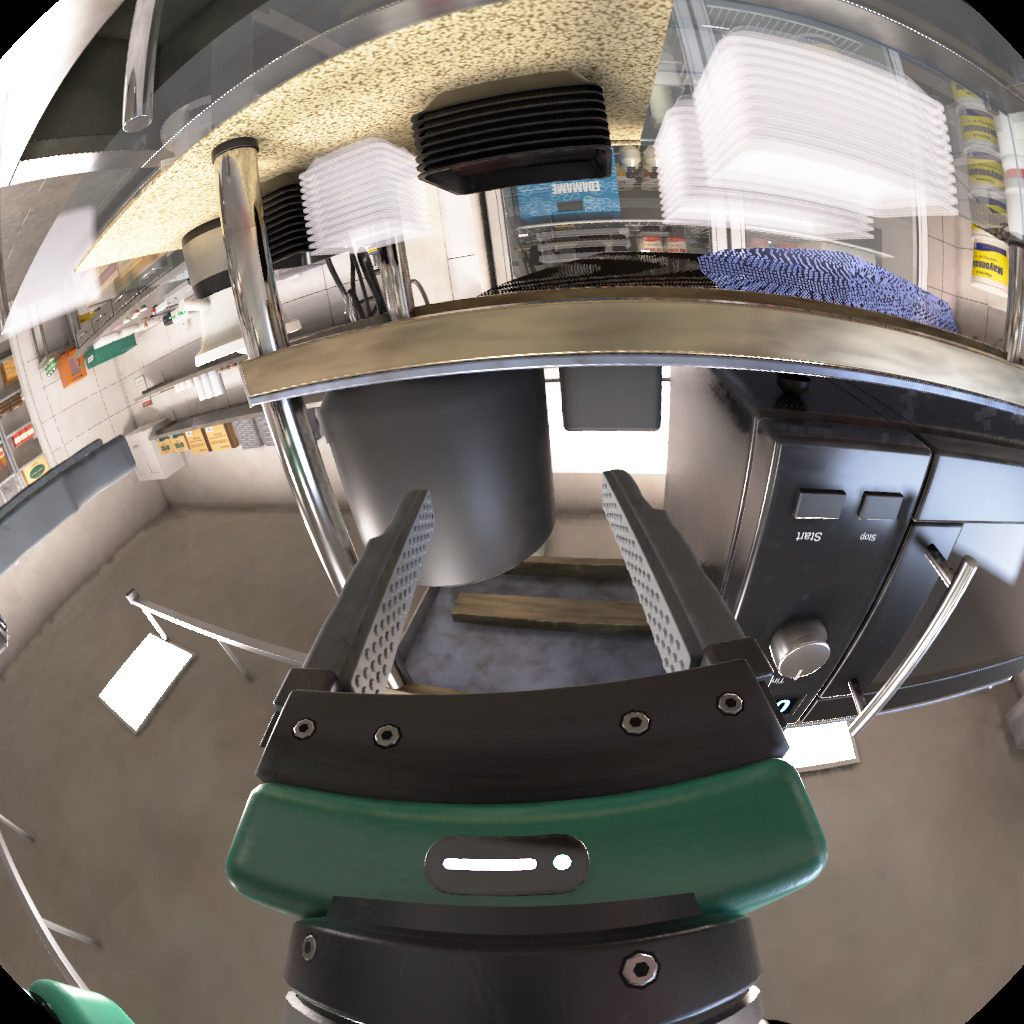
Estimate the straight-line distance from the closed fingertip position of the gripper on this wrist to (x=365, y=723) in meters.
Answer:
0.121

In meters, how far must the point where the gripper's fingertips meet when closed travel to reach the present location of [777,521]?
0.141

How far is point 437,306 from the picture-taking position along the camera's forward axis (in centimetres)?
49.1

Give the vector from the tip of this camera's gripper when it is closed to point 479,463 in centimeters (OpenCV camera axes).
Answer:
(-2.5, -2.9, 12.2)

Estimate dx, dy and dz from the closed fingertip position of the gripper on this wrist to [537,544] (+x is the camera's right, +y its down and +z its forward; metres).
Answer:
(0.021, 0.035, 0.196)

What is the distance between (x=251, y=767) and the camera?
3.886ft

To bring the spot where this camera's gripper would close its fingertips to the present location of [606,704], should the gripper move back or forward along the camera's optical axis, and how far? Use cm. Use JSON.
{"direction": "back", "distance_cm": 11.2}

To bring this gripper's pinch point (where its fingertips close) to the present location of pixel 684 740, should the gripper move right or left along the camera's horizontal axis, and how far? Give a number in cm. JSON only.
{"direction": "right", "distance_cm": 2.2}

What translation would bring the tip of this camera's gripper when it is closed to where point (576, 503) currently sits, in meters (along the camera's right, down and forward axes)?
(0.384, -0.045, 2.277)

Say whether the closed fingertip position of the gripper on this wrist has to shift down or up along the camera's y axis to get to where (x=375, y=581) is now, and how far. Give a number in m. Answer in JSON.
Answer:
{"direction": "down", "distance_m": 0.025}

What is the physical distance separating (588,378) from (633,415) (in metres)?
0.051

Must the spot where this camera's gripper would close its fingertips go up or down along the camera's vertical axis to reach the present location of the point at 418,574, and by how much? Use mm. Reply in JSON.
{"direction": "down", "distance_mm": 27}

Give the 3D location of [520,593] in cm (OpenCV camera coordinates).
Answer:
(1.4, 13.5, 67.6)

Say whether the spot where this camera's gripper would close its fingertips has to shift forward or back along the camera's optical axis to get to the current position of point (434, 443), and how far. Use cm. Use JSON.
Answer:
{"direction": "forward", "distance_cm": 10.5}

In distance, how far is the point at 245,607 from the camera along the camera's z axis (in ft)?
6.644

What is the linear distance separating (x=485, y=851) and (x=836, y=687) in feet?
1.191

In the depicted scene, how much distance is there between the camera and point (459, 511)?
303 millimetres

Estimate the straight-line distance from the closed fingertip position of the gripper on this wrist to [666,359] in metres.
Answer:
0.131

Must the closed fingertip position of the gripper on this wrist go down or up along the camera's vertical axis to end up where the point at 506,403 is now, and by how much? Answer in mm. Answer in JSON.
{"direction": "up", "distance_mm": 71}

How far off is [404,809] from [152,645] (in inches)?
111.84
